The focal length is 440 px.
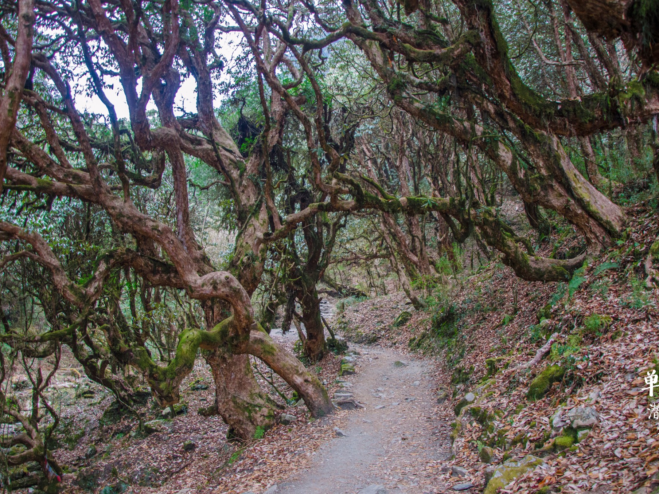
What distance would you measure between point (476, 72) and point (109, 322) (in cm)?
797

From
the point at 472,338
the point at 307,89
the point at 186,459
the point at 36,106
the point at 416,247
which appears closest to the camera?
the point at 36,106

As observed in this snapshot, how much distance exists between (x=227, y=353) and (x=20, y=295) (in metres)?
4.75

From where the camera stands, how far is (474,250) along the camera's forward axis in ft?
58.8

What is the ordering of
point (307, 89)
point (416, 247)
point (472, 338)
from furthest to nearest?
point (416, 247), point (307, 89), point (472, 338)

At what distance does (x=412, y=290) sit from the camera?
15.8m

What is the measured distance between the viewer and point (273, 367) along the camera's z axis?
8.03 meters

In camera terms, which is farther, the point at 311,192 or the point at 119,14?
the point at 311,192

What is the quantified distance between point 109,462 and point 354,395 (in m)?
4.97

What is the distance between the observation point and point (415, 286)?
49.8 ft

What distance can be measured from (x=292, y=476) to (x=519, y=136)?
22.6ft

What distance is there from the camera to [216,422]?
33.1ft

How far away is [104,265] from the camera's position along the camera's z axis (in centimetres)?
696

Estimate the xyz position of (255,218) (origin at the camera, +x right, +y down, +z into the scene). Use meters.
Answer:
(-1.47, -0.57, 8.87)

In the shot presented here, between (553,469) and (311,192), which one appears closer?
(553,469)

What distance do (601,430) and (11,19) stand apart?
11.2m

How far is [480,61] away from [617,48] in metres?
12.8

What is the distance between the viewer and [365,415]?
798 centimetres

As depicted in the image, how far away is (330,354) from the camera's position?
1341 centimetres

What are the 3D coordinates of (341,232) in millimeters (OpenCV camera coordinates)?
(475, -572, 17103)

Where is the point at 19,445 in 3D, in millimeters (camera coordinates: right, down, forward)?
(-5787, 3706, 8459)

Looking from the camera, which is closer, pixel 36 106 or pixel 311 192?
pixel 36 106

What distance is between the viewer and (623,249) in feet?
22.5
